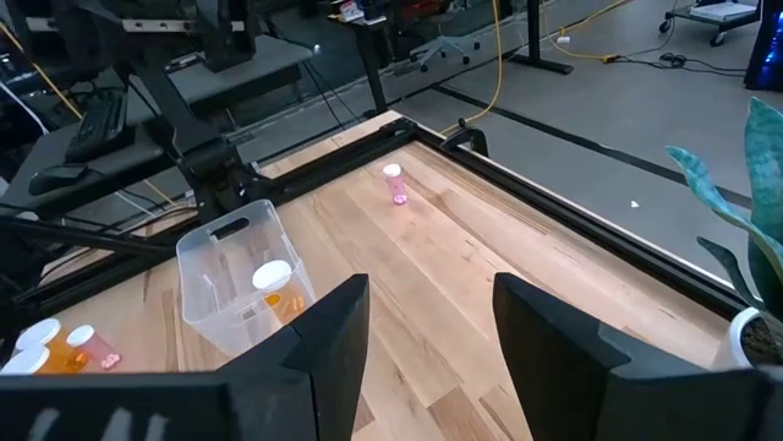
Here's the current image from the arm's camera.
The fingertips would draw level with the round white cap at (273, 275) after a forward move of 310 millimeters.
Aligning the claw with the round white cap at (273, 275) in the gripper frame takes 157 millimeters to the left and 165 millimeters down.
